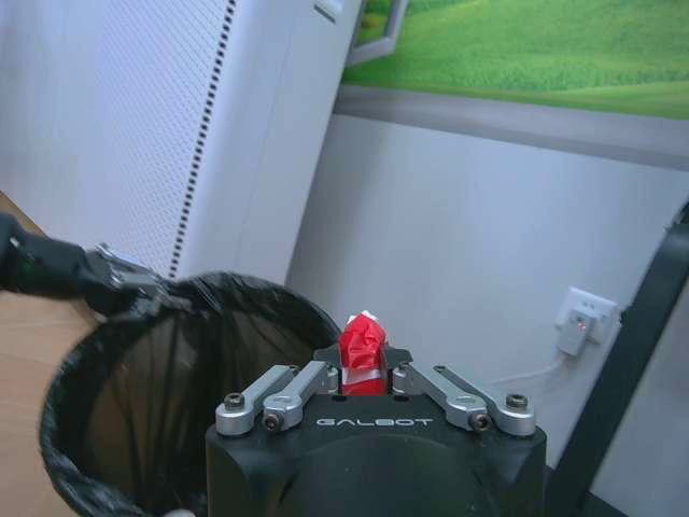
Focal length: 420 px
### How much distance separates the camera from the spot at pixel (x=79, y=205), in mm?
The spot at pixel (x=79, y=205) is at a depth of 1052 mm.

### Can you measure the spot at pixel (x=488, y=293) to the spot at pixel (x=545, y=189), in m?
Measured point to point, the spot at pixel (x=488, y=293) and the spot at pixel (x=545, y=189) are 0.25 m apart.

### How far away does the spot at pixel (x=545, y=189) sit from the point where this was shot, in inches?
The distance between the lens and the spot at pixel (x=545, y=189) is 35 in.

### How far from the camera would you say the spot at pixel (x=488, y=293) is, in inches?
The spot at pixel (x=488, y=293) appears at a camera distance of 37 in.

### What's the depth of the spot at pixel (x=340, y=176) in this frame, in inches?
The distance from the camera to the spot at pixel (x=340, y=176) is 49 in.

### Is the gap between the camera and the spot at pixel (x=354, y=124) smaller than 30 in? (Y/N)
N

